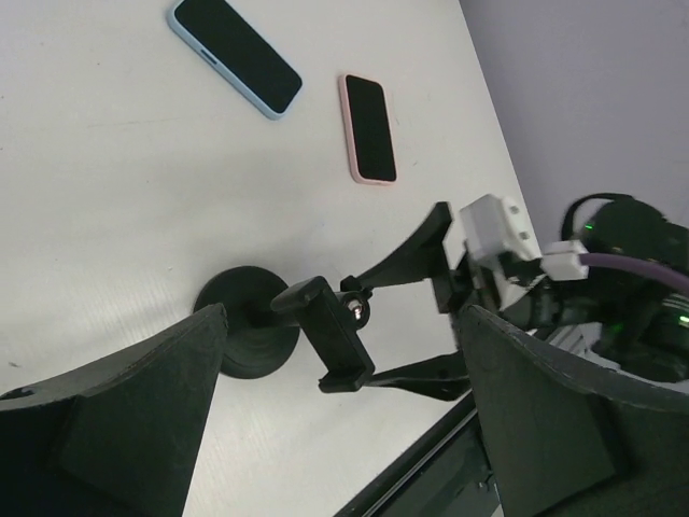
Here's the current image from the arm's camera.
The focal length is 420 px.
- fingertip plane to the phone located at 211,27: 38.9 cm
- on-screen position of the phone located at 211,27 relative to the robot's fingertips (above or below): above
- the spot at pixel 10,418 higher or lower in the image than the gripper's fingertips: lower
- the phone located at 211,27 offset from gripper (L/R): left by 14.1 cm
